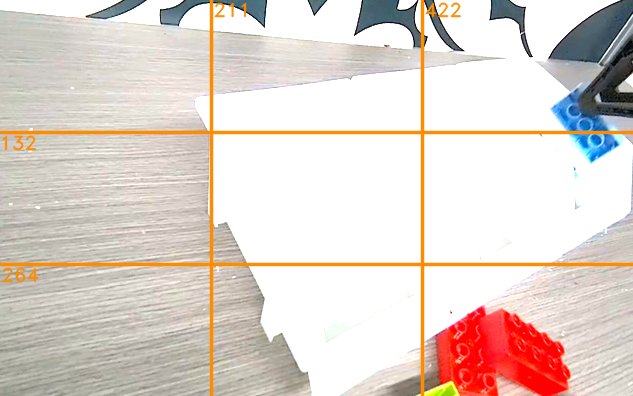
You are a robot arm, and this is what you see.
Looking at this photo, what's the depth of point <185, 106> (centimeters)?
39.7
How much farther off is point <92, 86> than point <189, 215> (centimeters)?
7.2
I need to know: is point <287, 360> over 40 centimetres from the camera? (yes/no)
No
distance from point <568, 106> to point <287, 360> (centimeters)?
31.7
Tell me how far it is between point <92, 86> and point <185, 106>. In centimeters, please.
7.8
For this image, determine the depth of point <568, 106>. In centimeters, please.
36.2
